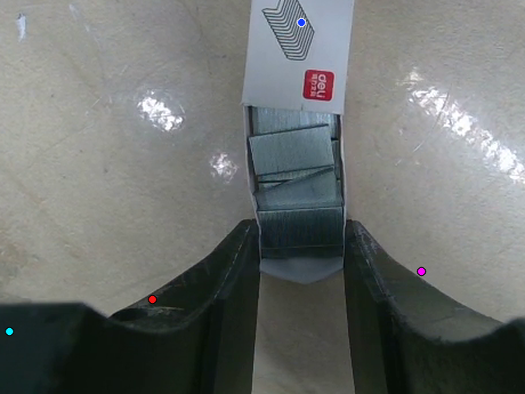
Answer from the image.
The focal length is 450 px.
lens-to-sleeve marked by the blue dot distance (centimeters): 13
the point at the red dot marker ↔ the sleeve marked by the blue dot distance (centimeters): 9
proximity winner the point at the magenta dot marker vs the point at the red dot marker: point at the red dot marker
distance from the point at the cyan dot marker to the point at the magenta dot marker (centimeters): 13
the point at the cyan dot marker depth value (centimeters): 4
